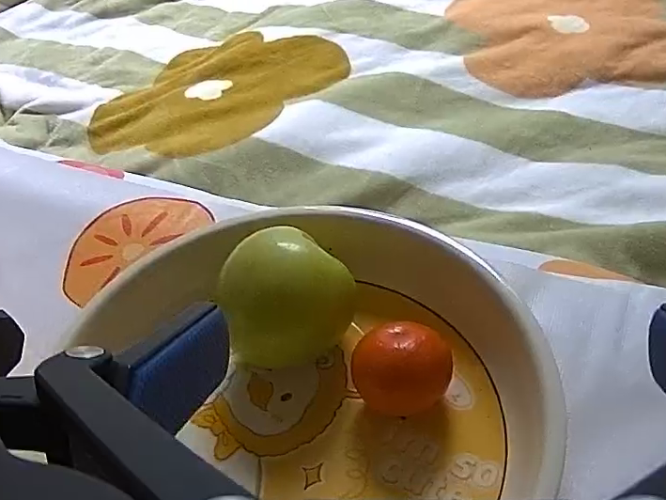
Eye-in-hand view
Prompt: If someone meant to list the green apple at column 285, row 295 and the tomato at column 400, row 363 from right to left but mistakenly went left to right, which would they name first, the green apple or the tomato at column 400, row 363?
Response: the green apple

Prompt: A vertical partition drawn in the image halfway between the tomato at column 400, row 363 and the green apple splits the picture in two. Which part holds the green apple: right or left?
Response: left

